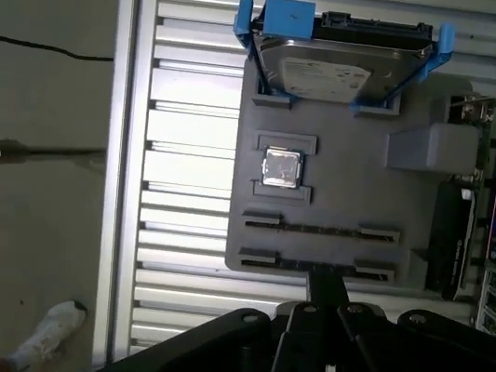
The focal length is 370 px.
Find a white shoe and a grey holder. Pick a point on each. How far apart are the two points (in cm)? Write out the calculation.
White shoe: pixel (46, 335), depth ≈ 109.6 cm
Grey holder: pixel (353, 188), depth ≈ 35.2 cm
Offset in the image plane ≈ 93.2 cm
Depth offset = 109.6 − 35.2 = 74.4 cm
Total distance = √(offset in the image plane² + depth offset²) = √(93.2² + 74.4²) = 119.3 cm
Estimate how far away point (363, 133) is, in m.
0.348
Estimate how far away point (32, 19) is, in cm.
112.0
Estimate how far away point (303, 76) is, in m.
0.264
